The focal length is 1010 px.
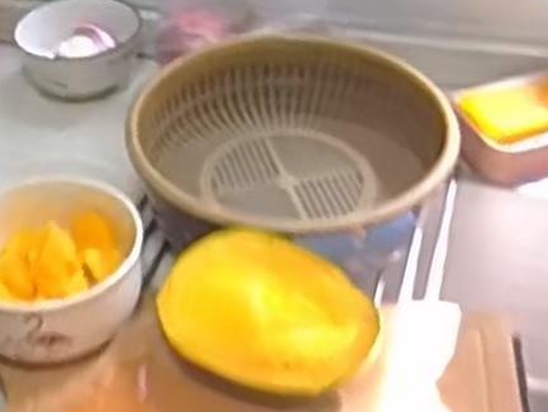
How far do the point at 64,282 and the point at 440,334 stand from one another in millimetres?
245

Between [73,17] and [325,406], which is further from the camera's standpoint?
[73,17]

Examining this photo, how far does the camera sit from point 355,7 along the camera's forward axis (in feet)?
3.501

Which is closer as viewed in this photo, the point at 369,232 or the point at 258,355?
the point at 258,355

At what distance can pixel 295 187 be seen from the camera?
0.778 meters

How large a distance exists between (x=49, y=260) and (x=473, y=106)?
1.288 feet

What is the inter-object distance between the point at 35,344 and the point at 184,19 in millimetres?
359

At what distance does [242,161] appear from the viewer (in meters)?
0.800

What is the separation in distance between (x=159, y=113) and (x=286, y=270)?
212 mm

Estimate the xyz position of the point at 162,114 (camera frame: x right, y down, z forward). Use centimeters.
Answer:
(-8.8, -7.2, 79.3)

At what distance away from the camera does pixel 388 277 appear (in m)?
0.740

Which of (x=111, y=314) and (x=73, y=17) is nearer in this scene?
(x=111, y=314)

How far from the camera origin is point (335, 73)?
809mm

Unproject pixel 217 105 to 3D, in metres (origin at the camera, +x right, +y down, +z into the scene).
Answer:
(-0.046, -0.082, 0.826)

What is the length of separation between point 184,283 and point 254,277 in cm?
4.5

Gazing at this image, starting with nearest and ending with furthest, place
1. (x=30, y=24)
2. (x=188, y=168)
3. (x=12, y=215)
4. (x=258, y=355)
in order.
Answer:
1. (x=258, y=355)
2. (x=12, y=215)
3. (x=188, y=168)
4. (x=30, y=24)

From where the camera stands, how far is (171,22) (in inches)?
34.54

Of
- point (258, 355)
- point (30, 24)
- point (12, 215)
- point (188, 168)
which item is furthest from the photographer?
point (30, 24)

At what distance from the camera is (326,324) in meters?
0.603

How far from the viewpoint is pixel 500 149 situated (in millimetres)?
833

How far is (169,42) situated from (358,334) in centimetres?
38.8

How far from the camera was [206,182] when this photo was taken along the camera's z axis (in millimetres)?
781

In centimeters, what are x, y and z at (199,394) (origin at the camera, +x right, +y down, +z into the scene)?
(-4.5, 11.4, 61.9)
